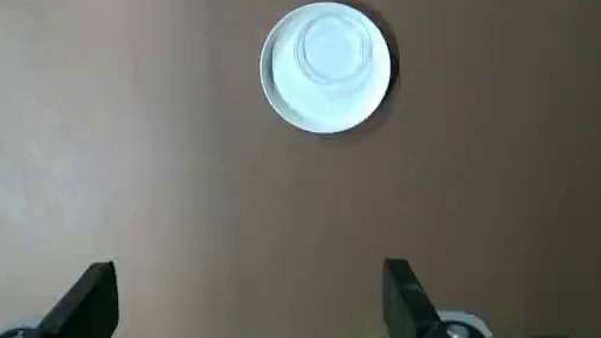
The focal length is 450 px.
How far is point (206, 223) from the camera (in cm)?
69.4
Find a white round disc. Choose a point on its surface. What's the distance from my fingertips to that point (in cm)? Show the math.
Where the fingertips would meet: pixel (253, 264), depth ≈ 15.6 cm
White round disc: pixel (325, 66), depth ≈ 65.7 cm
Ahead = object depth - fingertip depth = 65.7 - 15.6 = 50.1 cm
Right of the fingertips ≈ 7.7 cm
Down from the fingertips ≈ -11.3 cm
Straight-line distance = sqrt(ahead^2 + right^2 + down^2) = sqrt(50.1^2 + 7.7^2 + (-11.3)^2) = 51.9 cm
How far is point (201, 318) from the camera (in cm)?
71.2
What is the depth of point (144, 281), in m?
0.71
